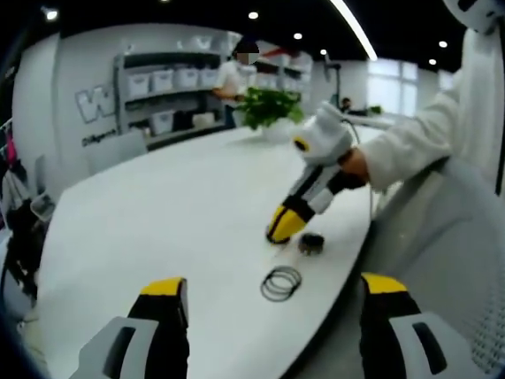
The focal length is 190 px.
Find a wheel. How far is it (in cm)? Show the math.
Pixel: (312, 243)
Edge pixels: (298, 243), (323, 243)
Size in pixels = 323 - 298 = 25 px
True size: about 3.8 cm
Distance = focal length * true size / size in pixels = 190 * 3.8 / 25 = 28.9 cm
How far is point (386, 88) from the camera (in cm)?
366.9
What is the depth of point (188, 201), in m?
0.438
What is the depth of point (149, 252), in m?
0.276
